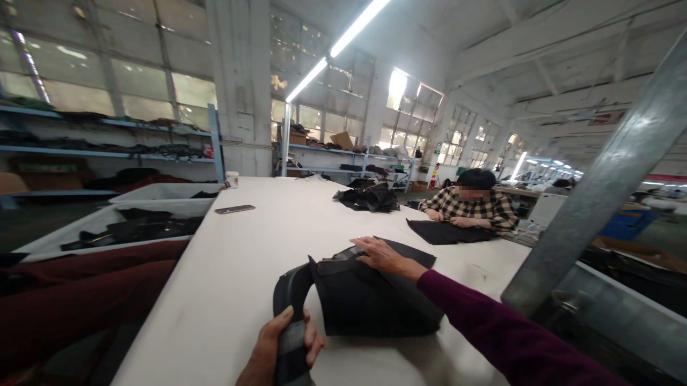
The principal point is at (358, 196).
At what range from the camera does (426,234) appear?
31.77 inches

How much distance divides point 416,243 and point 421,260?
122mm

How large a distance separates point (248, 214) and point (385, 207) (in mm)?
812

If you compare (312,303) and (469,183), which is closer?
(312,303)

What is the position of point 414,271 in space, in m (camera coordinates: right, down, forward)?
(0.105, 0.186, 0.312)

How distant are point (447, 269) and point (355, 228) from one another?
42.3 centimetres

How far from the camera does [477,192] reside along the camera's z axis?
3.188 feet

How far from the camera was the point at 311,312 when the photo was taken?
26.5 cm

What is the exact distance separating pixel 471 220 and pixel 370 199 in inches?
24.09

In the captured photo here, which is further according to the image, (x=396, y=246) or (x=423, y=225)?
(x=423, y=225)

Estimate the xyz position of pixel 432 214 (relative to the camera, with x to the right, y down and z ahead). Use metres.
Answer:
(0.470, 0.156, 1.067)

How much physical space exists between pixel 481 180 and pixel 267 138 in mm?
3969

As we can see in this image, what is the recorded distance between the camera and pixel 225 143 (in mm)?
3206

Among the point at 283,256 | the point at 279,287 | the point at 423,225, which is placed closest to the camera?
the point at 279,287

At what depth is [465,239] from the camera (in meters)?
0.796

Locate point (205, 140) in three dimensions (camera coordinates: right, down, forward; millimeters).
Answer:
(-3112, -1503, 3386)

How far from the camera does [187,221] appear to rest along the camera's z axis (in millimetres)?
1203

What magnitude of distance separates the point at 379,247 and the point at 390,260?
4.2 cm

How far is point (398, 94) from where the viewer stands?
4474 millimetres

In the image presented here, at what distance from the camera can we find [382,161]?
5302 mm

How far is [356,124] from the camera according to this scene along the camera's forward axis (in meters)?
4.452

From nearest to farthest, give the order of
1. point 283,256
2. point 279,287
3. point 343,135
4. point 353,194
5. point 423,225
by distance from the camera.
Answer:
point 279,287
point 283,256
point 423,225
point 353,194
point 343,135

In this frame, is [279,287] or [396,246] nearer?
[279,287]
